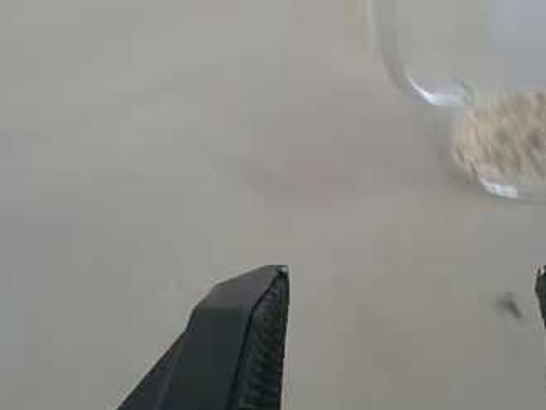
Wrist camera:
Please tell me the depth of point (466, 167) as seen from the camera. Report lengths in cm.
About 23cm

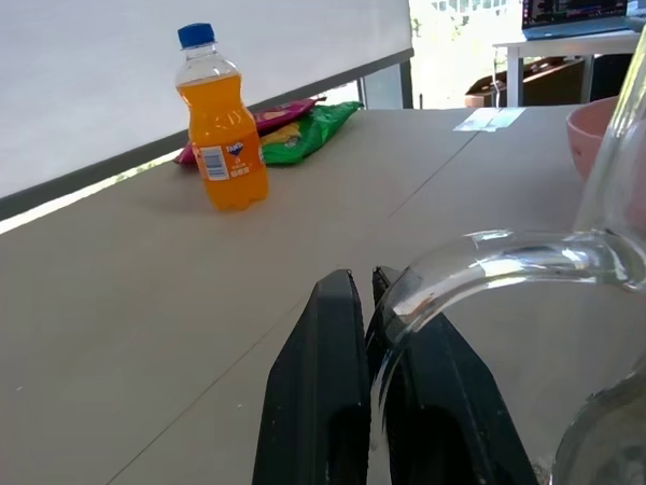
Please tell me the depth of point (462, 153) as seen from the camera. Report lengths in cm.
About 45cm

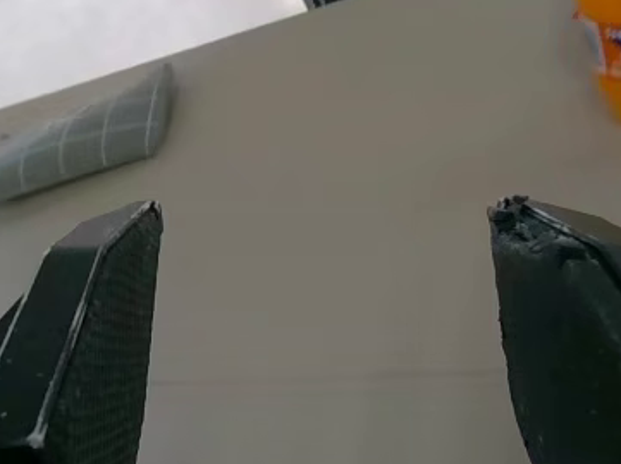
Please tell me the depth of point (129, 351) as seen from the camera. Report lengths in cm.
About 8cm

